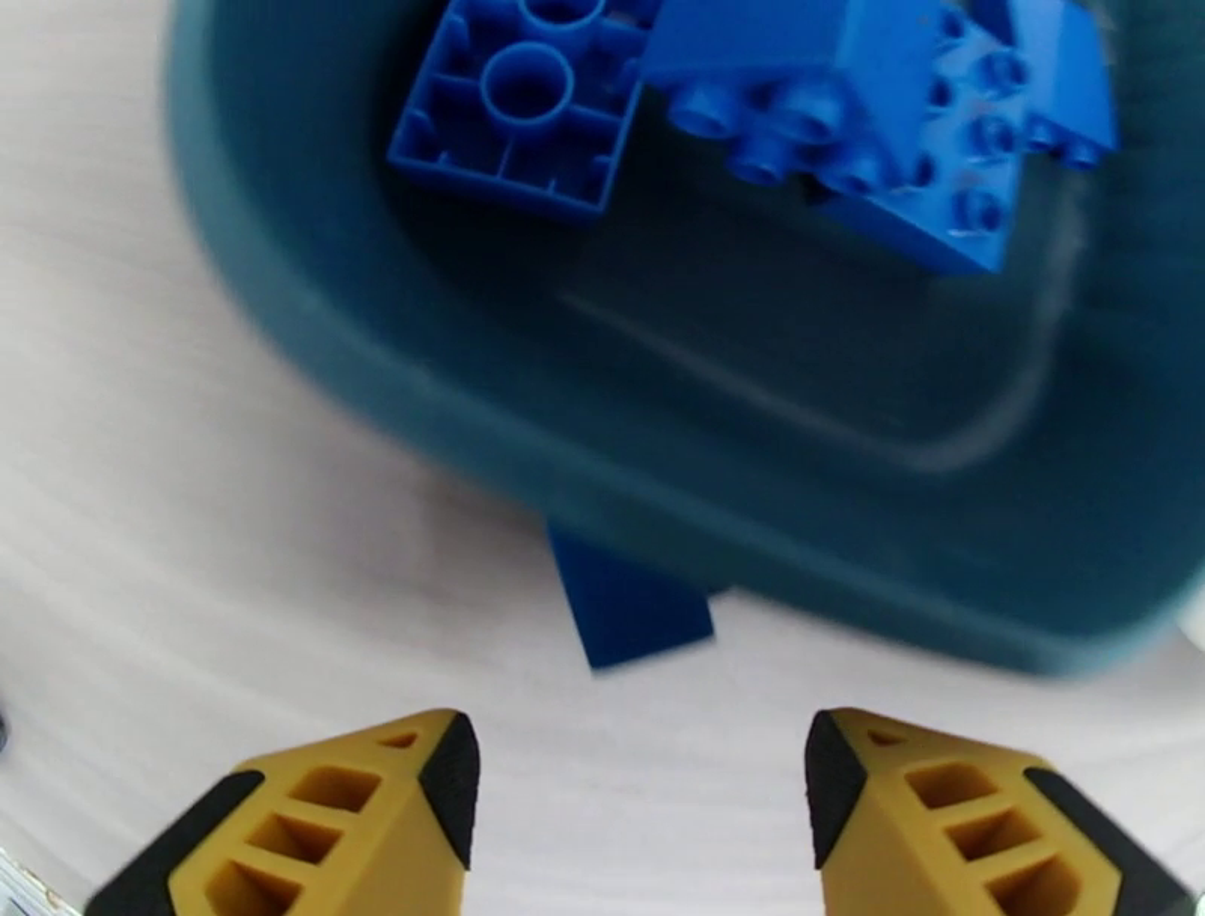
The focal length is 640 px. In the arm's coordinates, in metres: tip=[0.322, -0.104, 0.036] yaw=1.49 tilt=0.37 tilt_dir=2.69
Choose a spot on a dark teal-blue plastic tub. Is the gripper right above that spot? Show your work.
Dark teal-blue plastic tub: pixel (951, 466)
Where the gripper would land: (608, 671)
Error right in the picture ≈ 0.070 m
Error up in the picture ≈ 0.041 m
Picture right, in the arm's axes = (cos(yaw), sin(yaw)) = (cos(1.49), sin(1.49)) = (0.081, 0.997)
Picture up, in the arm's axes = (-sin(yaw), cos(yaw)) = (-0.997, 0.081)
Move = error right × picture right + error up × picture up = 0.070 × (0.081, 0.997) + 0.041 × (-0.997, 0.081) = (-0.035, 0.073) m
Goal = tip + move = (0.322, -0.104) + (-0.035, 0.073) = (0.287, -0.031) m
Distance to move = √((-0.035)² + 0.073²) = 0.081 m
Lined up (within 0.02 m)? 0.081 ≥ 0.02, so no
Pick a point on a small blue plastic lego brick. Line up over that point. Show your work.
Small blue plastic lego brick: pixel (948, 217)
Where the gripper would land: (608, 671)
Error right in the picture ≈ 0.053 m
Error up in the picture ≈ 0.087 m
Picture right, in the arm's axes = (cos(yaw), sin(yaw)) = (cos(1.49), sin(1.49)) = (0.081, 0.997)
Picture up, in the arm's axes = (-sin(yaw), cos(yaw)) = (-0.997, 0.081)
Move = error right × picture right + error up × picture up = 0.053 × (0.081, 0.997) + 0.087 × (-0.997, 0.081) = (-0.082, 0.060) m
Goal = tip + move = (0.322, -0.104) + (-0.082, 0.060) = (0.240, -0.044) m
Distance to move = √((-0.082)² + 0.060²) = 0.102 m
Lined up before moving (within 0.02 m)? 0.102 ≥ 0.02, so no
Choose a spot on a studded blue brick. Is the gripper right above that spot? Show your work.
Studded blue brick: pixel (776, 77)
Where the gripper would land: (608, 671)
Error right in the picture ≈ 0.016 m
Error up in the picture ≈ 0.099 m
Picture right, in the arm's axes = (cos(yaw), sin(yaw)) = (cos(1.49), sin(1.49)) = (0.081, 0.997)
Picture up, in the arm's axes = (-sin(yaw), cos(yaw)) = (-0.997, 0.081)
Move = error right × picture right + error up × picture up = 0.016 × (0.081, 0.997) + 0.099 × (-0.997, 0.081) = (-0.097, 0.024) m
Goal = tip + move = (0.322, -0.104) + (-0.097, 0.024) = (0.225, -0.080) m
Distance to move = √((-0.097)² + 0.024²) = 0.100 m
Lined up (within 0.02 m)? 0.100 ≥ 0.02, so no
